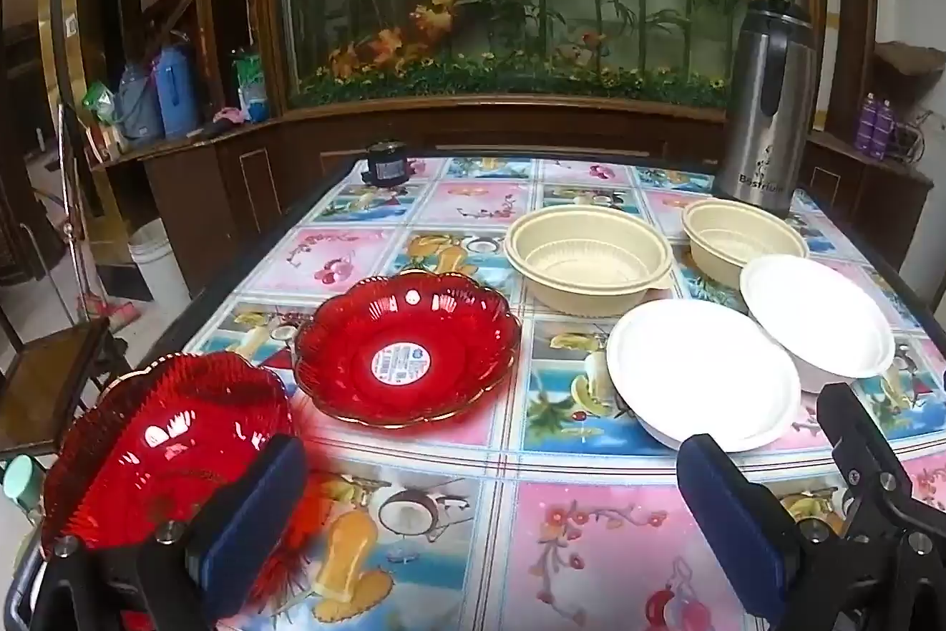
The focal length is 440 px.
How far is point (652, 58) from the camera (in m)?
1.14
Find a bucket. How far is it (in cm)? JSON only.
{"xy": [149, 248], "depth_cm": 143.3}
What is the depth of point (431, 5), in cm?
107.8
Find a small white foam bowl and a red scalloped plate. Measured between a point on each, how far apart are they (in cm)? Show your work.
Small white foam bowl: at (829, 325), depth ≈ 31.2 cm
Red scalloped plate: at (408, 348), depth ≈ 33.4 cm
Difference across the image ≈ 37.0 cm
Depth difference = 33.4 − 31.2 = 2.2 cm
Straight-line distance = √(difference across the image² + depth difference²) = √(37.0² + 2.2²) = 37.1 cm
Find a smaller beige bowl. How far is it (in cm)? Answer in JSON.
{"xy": [726, 232], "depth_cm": 45.2}
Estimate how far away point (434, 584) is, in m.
0.20
